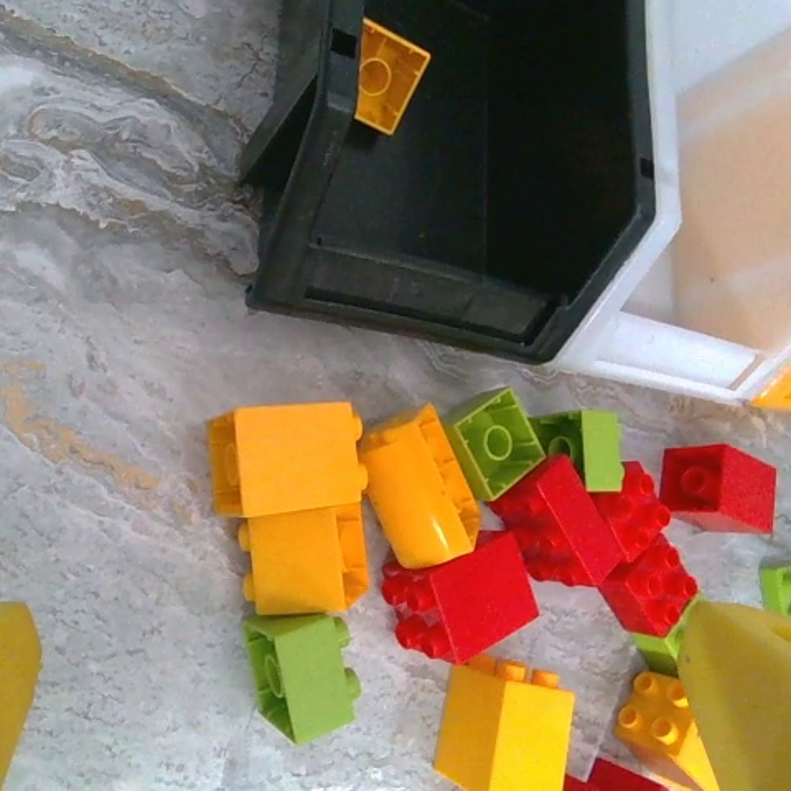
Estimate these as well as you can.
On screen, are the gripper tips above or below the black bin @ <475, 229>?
The gripper tips appear below the black bin @ <475, 229> in the frame.
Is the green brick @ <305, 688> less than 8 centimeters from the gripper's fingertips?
no
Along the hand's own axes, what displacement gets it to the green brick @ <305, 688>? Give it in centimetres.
The hand-frame displacement from the fingertips to the green brick @ <305, 688> is 1.5 centimeters left, 8.4 centimeters down and 6.2 centimeters forward.
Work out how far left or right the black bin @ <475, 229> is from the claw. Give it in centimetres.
Seen from the wrist camera, the black bin @ <475, 229> is offset from the fingertips by 5.0 centimeters right.
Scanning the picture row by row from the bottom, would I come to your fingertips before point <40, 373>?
Yes.
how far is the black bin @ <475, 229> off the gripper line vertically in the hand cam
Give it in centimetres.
The gripper's vertical error to the black bin @ <475, 229>, expressed in its own frame, is 1.7 centimeters up.
